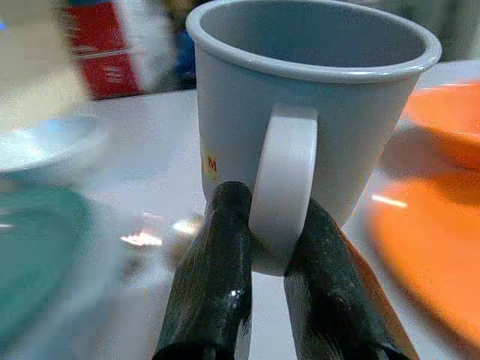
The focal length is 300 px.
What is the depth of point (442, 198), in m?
0.288
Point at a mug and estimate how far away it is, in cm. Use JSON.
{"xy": [305, 82], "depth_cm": 7.6}
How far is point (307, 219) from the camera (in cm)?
7.1
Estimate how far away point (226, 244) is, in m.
0.061
